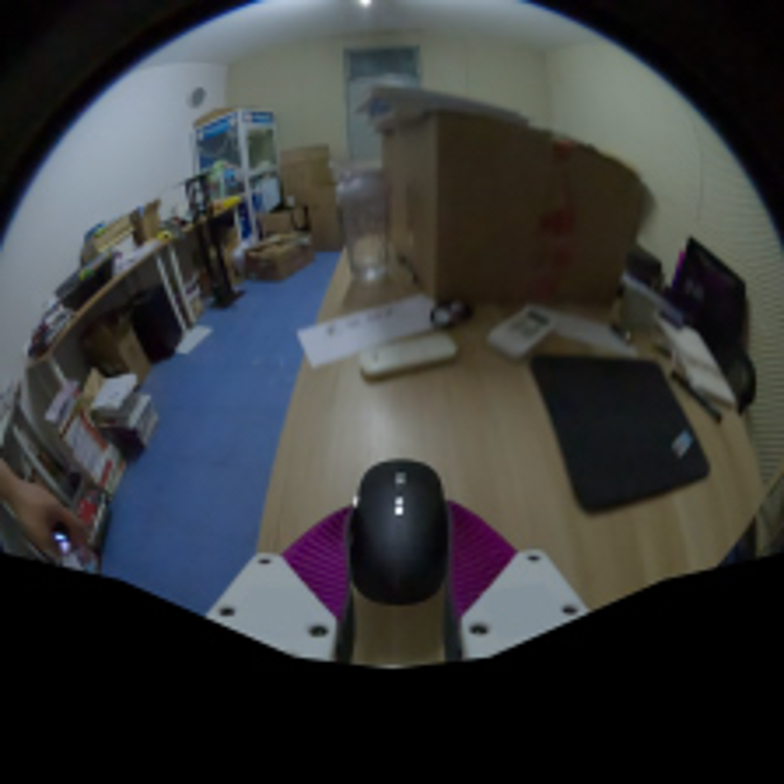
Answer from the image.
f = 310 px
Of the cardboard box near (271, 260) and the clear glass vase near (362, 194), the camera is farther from the cardboard box.
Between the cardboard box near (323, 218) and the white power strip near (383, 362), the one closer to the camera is the white power strip.
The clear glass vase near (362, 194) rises 8.0 in from the table.
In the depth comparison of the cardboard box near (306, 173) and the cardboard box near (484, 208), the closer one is the cardboard box near (484, 208).
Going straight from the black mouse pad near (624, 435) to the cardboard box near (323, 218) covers 121.2 in.
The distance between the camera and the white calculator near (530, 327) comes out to 15.6 in.
